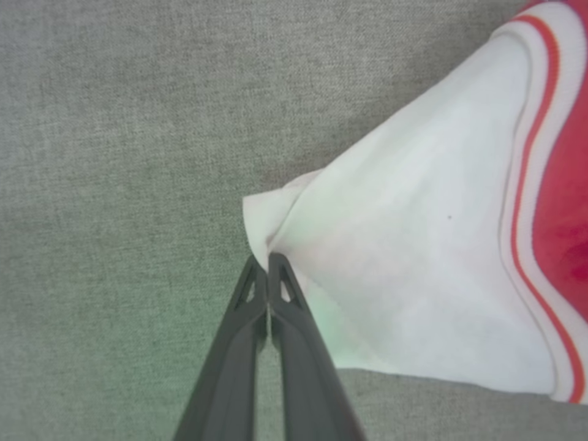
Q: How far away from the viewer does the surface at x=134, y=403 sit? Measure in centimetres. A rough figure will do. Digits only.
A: 12
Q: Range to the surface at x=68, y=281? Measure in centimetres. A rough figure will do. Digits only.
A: 11
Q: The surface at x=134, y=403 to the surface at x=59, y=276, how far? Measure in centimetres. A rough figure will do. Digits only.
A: 6
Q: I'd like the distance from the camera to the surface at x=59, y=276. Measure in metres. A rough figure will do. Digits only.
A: 0.11
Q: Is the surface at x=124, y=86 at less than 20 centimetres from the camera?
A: Yep
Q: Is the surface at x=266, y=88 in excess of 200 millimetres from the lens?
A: Nope
